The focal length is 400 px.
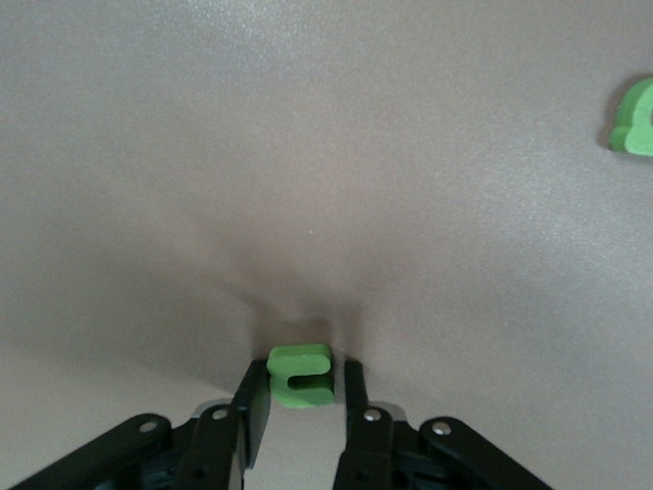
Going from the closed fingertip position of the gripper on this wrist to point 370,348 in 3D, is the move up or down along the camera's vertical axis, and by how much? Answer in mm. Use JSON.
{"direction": "up", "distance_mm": 24}

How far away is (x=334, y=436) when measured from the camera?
0.165 meters

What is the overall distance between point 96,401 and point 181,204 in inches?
3.73

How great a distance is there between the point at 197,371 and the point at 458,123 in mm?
134

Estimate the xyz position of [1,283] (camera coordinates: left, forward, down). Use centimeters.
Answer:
(12.5, 14.9, 1.3)

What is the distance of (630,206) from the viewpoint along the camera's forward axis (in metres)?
0.135

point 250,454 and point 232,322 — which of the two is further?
point 232,322

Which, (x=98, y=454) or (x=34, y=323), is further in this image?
(x=34, y=323)

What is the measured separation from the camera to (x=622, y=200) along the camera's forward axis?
0.134m

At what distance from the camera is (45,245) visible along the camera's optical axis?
145 mm

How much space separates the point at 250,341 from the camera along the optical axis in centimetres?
15.4

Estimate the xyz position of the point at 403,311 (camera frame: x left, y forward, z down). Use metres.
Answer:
(-0.028, 0.148, 0.023)

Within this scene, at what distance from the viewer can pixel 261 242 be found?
0.142 m

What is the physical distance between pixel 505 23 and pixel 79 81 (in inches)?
5.38

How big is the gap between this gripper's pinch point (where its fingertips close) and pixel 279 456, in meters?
0.030

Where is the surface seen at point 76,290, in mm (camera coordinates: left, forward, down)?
(97, 149, 16)

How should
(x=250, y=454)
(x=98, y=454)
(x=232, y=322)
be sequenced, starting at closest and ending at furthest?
(x=98, y=454) → (x=250, y=454) → (x=232, y=322)

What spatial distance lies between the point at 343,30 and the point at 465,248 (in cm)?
8.3

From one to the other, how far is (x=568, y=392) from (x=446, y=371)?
5.0cm

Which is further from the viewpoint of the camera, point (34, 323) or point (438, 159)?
point (34, 323)

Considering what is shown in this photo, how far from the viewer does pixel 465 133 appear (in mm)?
129

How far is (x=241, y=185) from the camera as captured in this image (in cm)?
13.6

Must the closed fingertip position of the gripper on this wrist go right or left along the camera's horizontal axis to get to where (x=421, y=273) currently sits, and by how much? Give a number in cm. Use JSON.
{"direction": "right", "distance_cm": 4.4}

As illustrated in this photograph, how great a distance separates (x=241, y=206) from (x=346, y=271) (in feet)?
0.144

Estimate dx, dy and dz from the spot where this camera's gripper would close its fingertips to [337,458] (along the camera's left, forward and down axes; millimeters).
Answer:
(-14, 5, 28)

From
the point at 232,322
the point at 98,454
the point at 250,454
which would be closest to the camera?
the point at 98,454

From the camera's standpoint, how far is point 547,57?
122 mm
